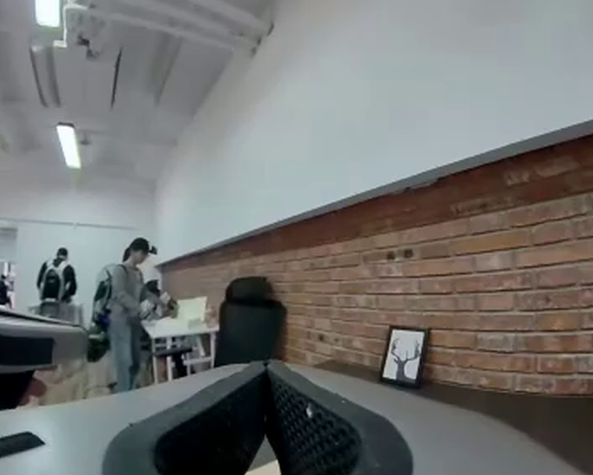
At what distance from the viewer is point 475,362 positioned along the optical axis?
648 millimetres

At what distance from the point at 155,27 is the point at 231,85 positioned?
2.553 ft

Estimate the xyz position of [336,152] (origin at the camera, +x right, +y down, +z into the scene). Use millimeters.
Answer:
(159, -334, 974)

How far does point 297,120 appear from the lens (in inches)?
46.40

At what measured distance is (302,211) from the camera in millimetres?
1115

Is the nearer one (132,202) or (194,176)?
(194,176)

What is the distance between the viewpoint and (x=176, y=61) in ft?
6.283

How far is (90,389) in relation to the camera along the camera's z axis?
5.843ft

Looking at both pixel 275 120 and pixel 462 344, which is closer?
pixel 462 344

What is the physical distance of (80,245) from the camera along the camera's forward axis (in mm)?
3280

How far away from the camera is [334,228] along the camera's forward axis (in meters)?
1.153

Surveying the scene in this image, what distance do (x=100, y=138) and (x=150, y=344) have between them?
2.916m

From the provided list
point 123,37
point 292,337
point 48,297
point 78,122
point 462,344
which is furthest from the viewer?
point 48,297

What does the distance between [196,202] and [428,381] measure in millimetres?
2259

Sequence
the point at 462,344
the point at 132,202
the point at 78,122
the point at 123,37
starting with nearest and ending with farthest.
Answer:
the point at 462,344 → the point at 123,37 → the point at 78,122 → the point at 132,202

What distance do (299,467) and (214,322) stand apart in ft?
6.717

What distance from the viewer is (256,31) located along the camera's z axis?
144.1 cm

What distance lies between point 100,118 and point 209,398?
3.144 m

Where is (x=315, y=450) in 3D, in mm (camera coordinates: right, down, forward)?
(9, 76, 75)

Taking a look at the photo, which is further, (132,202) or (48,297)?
(132,202)

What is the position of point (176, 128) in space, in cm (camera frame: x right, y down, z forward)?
(-155.8, -144.8, 295.7)

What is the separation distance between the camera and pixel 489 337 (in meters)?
0.633

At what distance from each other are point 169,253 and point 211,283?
4.325 ft
